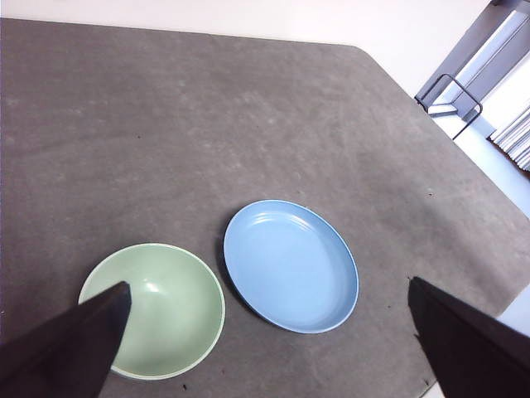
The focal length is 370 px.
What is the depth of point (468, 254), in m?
0.724
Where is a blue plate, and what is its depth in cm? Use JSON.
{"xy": [291, 265], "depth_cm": 52.6}
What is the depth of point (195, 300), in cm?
42.6
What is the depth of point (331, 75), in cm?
98.1
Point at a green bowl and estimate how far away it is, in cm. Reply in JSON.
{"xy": [174, 327], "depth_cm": 40.5}
